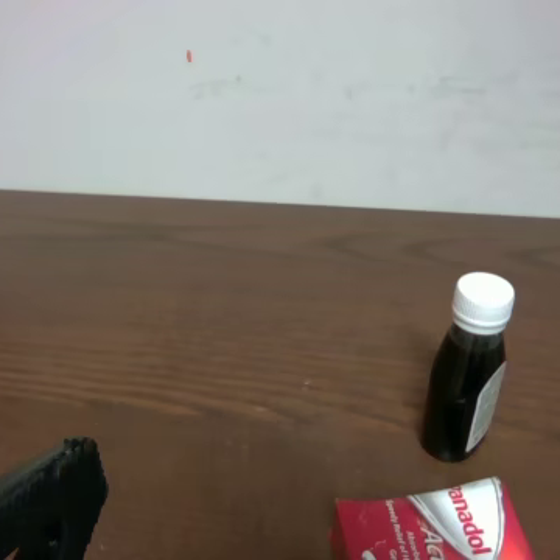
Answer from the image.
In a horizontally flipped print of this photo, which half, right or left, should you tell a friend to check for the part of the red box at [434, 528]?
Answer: left
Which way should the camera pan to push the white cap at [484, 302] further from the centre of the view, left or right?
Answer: left
